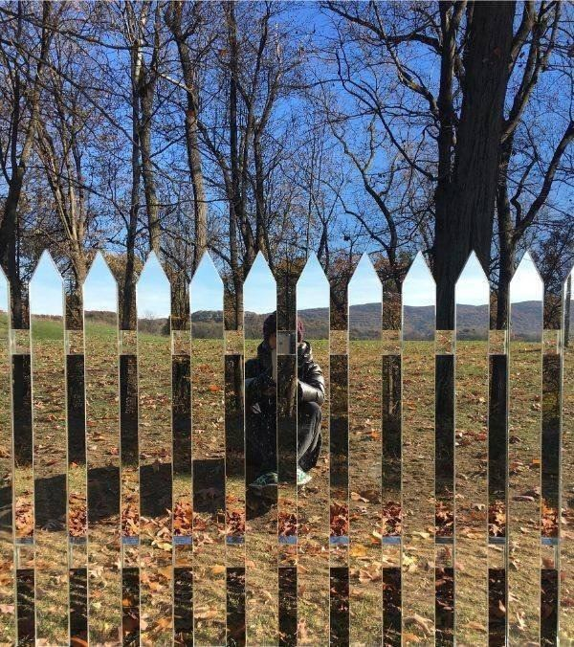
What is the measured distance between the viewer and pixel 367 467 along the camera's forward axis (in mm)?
2768

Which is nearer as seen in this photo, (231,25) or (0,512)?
(0,512)

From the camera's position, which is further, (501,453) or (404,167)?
(404,167)

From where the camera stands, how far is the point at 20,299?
3377 mm

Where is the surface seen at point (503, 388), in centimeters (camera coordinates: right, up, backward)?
(152, -45, -335)

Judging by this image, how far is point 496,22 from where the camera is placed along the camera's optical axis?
11.2 ft

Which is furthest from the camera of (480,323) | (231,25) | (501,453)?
(231,25)

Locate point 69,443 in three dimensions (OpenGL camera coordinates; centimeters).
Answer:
(-118, -65, -257)

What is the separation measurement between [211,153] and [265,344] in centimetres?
178

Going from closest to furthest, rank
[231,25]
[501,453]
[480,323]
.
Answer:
[480,323]
[501,453]
[231,25]

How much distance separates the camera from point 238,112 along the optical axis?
3.67 m

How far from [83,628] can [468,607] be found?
7.34 ft

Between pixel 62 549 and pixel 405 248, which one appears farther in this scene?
pixel 405 248

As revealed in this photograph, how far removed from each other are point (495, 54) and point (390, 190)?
3.82 ft

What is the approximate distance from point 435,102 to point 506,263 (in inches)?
58.6

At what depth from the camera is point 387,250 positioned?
12.3ft

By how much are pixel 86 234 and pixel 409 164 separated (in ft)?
8.72

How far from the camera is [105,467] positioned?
9.42 ft

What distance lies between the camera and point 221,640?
2666mm

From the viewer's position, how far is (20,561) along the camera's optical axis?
2.66 metres

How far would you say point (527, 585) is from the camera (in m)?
2.81

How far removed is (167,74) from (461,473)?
362cm

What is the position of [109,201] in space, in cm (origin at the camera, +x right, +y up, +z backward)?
(-139, 96, -373)
